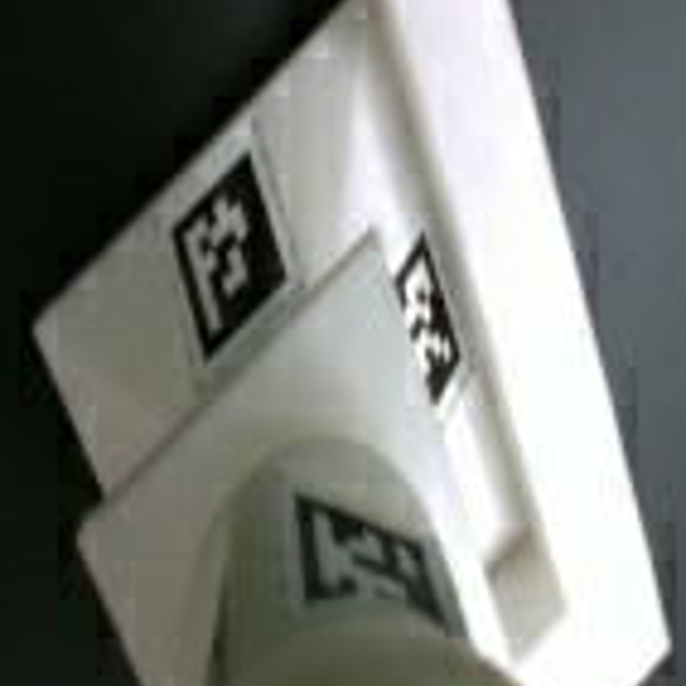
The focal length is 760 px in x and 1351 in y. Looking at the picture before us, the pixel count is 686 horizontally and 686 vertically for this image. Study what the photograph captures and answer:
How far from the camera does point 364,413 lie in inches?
4.90

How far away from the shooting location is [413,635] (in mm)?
66

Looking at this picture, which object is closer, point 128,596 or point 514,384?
point 128,596

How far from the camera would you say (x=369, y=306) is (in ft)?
0.401

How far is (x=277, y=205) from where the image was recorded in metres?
0.164

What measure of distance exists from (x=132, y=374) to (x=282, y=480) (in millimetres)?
69

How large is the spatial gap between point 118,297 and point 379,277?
0.072 meters

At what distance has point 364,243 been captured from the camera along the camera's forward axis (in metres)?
0.123

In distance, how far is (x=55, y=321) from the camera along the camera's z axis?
171 millimetres

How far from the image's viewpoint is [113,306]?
169mm

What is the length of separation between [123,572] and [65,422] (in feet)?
0.221

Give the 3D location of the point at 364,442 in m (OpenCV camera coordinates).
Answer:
(0.004, 0.009, 0.125)

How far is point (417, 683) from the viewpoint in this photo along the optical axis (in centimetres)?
6.0

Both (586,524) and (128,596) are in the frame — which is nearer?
(128,596)

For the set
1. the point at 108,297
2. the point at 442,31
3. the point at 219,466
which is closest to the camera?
the point at 219,466

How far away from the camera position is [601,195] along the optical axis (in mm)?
190

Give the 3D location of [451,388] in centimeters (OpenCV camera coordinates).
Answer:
(2.5, 0.6, 17.7)

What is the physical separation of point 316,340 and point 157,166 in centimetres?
7.1

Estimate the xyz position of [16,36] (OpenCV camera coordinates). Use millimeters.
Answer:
(-70, -37, 170)

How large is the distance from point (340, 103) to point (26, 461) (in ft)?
0.292

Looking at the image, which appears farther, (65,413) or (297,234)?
(65,413)

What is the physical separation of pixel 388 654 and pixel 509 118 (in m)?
0.103

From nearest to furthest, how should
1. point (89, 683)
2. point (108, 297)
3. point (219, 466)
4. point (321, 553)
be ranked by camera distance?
point (321, 553), point (219, 466), point (108, 297), point (89, 683)
